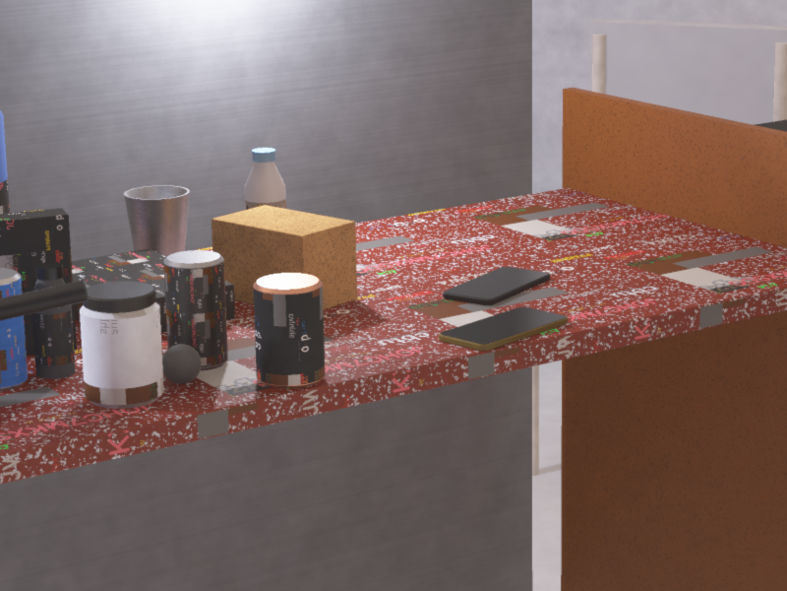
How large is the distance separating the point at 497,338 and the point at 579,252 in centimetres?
44.3

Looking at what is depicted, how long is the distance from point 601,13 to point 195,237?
76.41 inches

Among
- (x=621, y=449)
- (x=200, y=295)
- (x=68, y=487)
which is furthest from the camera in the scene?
(x=621, y=449)

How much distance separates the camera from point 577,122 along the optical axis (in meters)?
3.112

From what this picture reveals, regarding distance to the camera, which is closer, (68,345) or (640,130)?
(68,345)

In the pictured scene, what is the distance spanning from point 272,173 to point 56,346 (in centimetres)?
50.8

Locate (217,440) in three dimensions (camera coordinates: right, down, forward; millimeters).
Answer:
(-256, 212, 3045)

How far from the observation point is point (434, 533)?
330.6 centimetres

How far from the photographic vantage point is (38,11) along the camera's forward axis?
9.021ft

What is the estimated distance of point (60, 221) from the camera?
233.3cm

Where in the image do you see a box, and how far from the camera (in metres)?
(287, 250), 2.492 metres

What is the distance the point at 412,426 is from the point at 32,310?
1221 mm

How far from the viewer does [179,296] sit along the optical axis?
2267mm

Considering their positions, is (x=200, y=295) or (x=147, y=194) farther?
(x=147, y=194)

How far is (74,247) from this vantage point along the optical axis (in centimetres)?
285.1

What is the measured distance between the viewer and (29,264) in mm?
2333

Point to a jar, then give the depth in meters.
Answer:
(121,345), 2.143 meters

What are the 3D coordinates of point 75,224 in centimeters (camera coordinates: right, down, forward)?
(-43.4, -9.7, 284.4)

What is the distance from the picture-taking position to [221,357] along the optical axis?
90.45 inches
